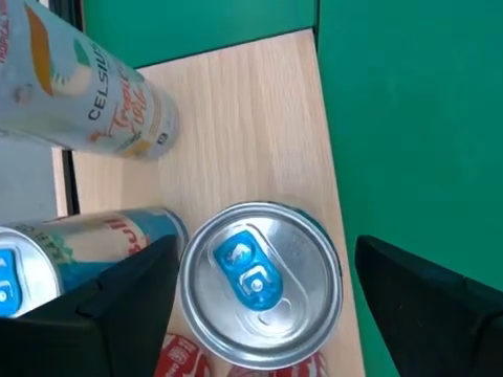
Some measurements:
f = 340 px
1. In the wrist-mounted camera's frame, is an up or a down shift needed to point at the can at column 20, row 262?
down
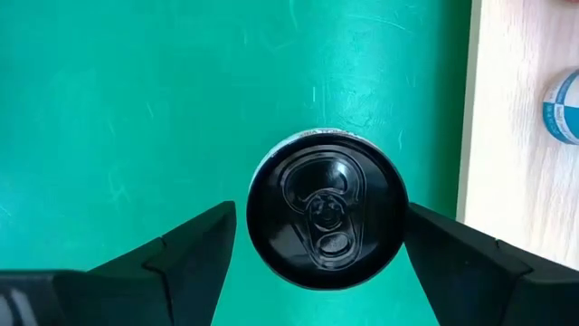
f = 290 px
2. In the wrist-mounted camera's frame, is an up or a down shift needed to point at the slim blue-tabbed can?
up
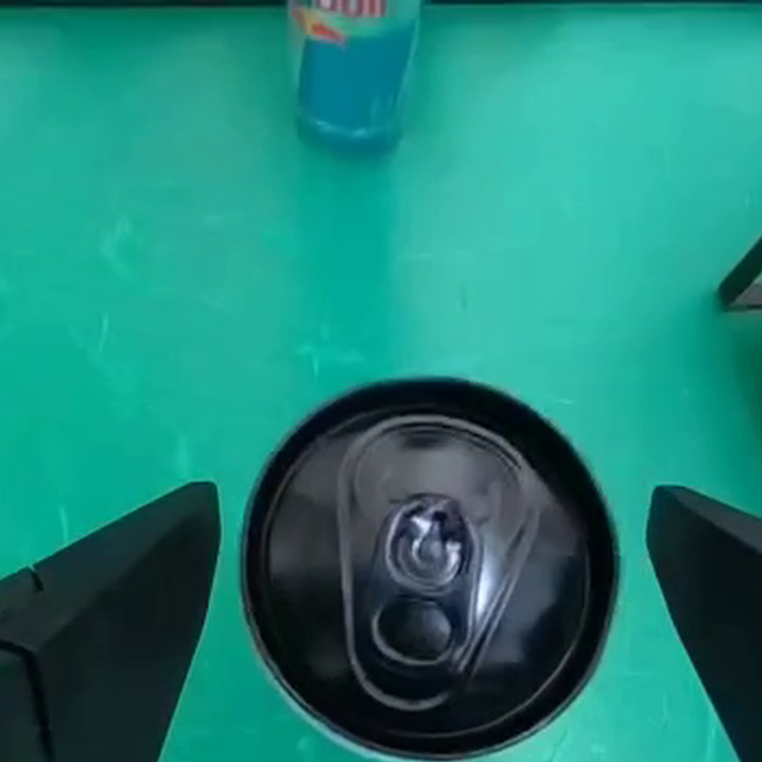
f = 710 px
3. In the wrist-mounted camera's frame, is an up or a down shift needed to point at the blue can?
up
